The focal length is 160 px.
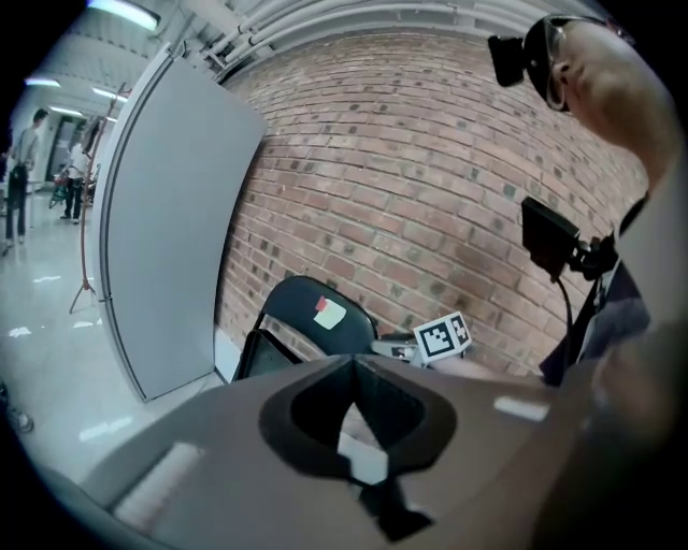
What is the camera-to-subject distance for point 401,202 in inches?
17.16

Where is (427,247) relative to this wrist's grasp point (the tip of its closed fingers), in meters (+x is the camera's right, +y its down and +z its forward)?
(0.205, -0.126, 0.309)

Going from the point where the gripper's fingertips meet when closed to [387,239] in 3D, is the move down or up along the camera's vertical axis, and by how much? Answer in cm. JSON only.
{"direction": "up", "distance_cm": 15.5}

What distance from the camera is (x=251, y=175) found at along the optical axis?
2.151ft

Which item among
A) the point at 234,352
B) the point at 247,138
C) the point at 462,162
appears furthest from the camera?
the point at 234,352

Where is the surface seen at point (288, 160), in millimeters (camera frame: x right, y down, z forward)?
(-250, -469, 570)

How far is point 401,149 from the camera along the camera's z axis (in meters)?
0.422

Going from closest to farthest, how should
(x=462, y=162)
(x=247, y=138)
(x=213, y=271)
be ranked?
(x=462, y=162) < (x=247, y=138) < (x=213, y=271)

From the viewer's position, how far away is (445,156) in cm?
37.9

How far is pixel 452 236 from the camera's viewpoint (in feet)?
1.292

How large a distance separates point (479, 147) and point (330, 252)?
0.582m

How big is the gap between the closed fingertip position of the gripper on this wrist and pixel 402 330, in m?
0.388

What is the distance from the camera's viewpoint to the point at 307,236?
1.799ft

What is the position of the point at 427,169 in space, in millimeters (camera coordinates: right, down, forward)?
(227, -307, 402)

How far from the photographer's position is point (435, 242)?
410mm

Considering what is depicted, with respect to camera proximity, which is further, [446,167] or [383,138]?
[383,138]

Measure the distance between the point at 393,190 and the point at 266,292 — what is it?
0.610m

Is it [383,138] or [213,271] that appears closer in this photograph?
[383,138]

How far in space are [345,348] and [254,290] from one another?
486mm

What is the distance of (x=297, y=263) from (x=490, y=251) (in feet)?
1.988

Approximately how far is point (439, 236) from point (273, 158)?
29.18 inches

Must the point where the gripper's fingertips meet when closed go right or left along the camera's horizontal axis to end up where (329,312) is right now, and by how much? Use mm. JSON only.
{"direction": "left", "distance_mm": 67}

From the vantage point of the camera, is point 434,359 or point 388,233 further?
point 388,233

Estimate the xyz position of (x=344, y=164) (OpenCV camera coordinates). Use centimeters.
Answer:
(-1.6, -36.8, 48.9)

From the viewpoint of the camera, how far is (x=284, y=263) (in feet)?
1.940

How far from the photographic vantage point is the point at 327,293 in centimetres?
49.0

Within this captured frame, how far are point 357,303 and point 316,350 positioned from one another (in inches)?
10.21
